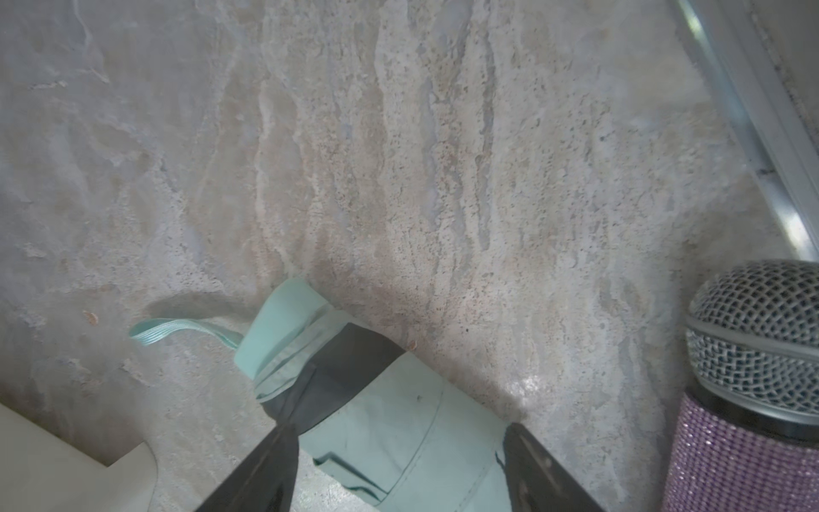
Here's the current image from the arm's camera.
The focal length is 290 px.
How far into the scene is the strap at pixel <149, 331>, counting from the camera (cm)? 16.3 cm
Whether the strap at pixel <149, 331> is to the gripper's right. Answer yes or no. no
